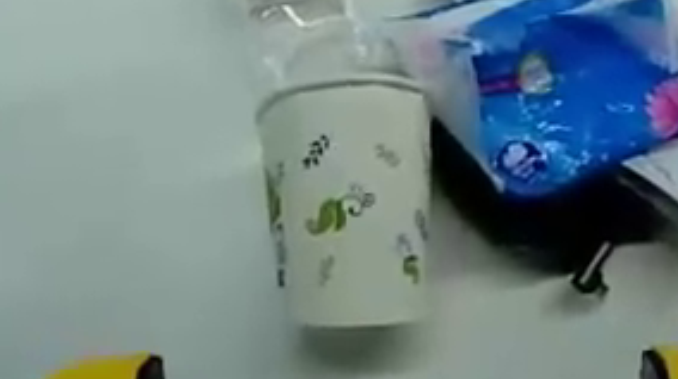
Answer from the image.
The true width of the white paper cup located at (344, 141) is 5.4 centimeters.
